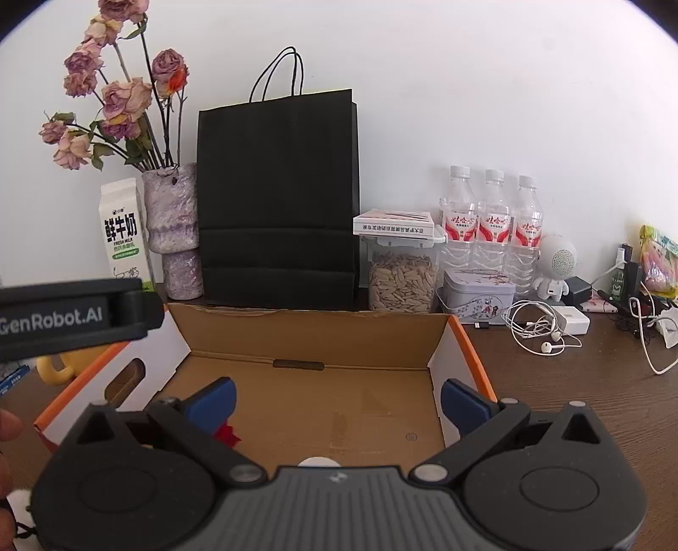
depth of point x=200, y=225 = 0.46 metres
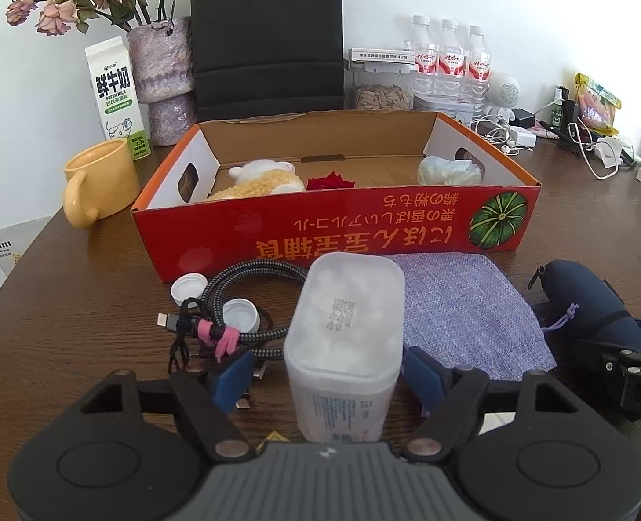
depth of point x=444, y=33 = 0.50 metres
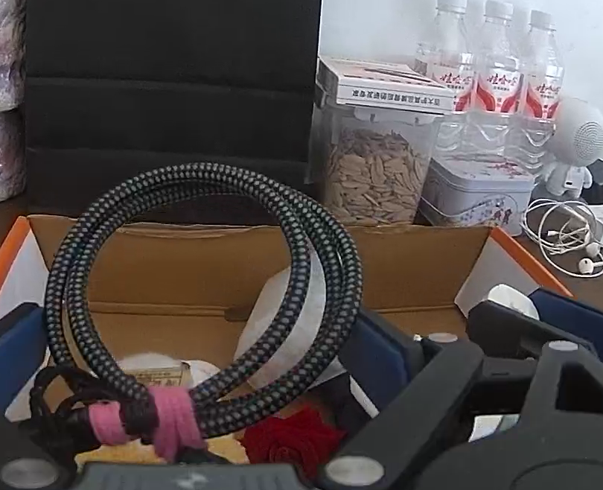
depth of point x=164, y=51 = 0.43 metres
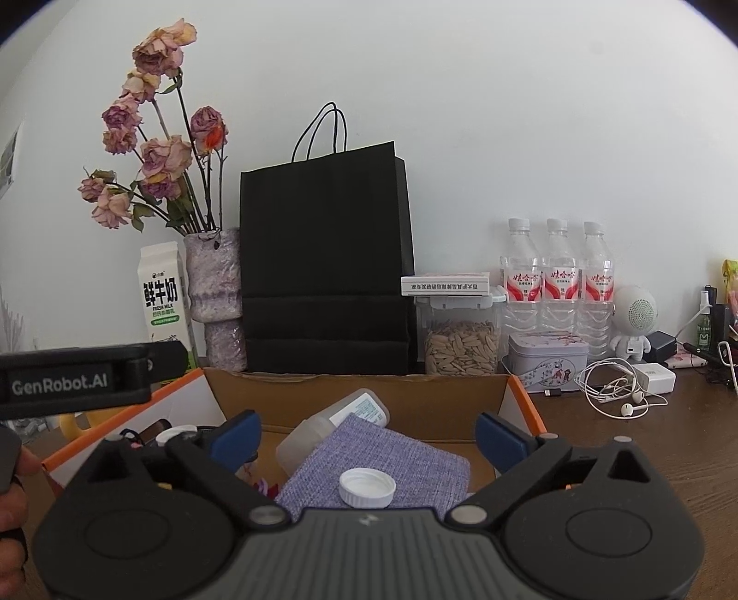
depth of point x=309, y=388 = 0.33 metres
